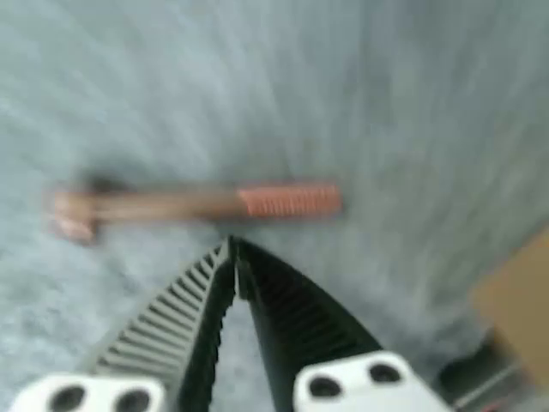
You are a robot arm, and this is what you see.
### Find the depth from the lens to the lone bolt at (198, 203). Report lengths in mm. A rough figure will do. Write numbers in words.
One hundred twenty-three millimetres

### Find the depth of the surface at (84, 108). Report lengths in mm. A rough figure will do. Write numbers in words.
One hundred nineteen millimetres

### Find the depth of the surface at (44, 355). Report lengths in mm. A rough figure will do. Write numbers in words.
One hundred fifty-five millimetres

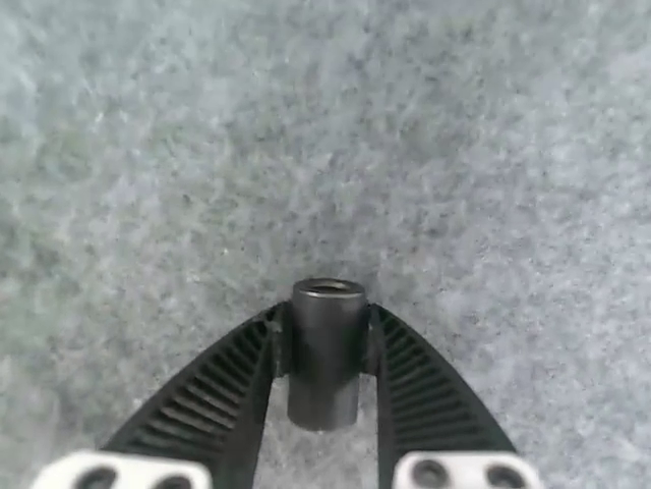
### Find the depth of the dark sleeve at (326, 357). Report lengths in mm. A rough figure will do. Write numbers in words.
One hundred twelve millimetres

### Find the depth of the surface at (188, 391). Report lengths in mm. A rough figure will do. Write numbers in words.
Ninety-two millimetres

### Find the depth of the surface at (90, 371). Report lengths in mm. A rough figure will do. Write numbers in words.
One hundred thirteen millimetres

